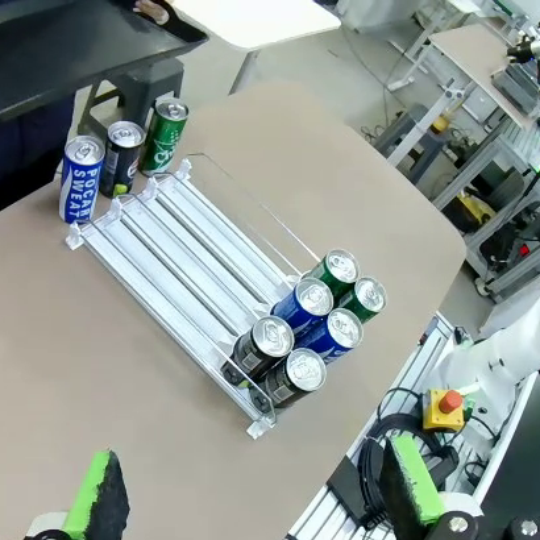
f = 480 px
### To swap the green can near (169, 121) and the blue can near (306, 306), which way should someone at the camera slide the green can near (169, 121), right or left?
right

### If a cursor that belongs on the green can near (169, 121) sat on the blue can near (306, 306) instead, which way would it be off, left or right?
right

